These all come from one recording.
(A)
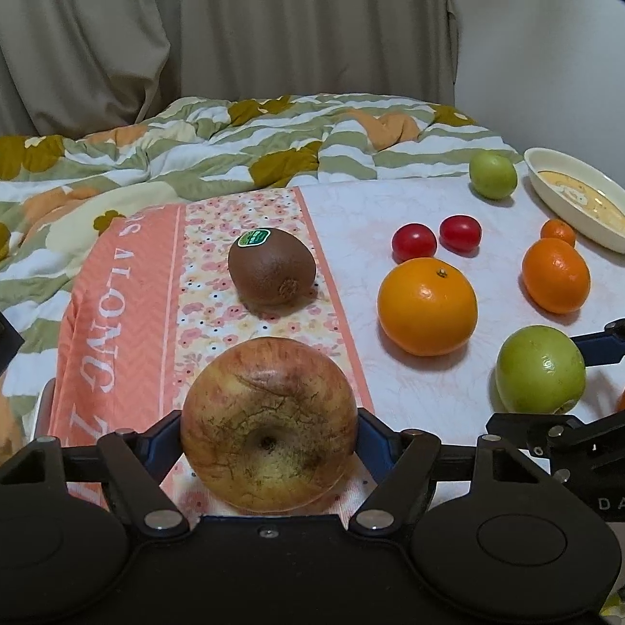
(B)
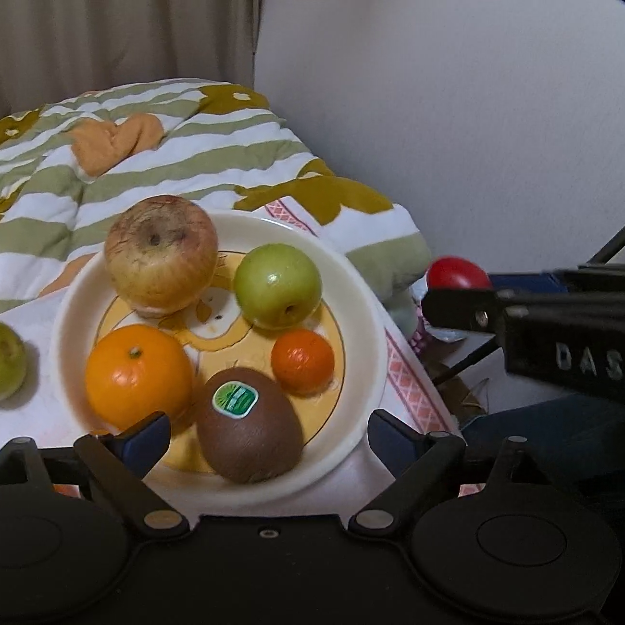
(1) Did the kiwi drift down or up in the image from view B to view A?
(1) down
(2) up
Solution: (2)
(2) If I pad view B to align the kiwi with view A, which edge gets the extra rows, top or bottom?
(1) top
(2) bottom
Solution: (2)
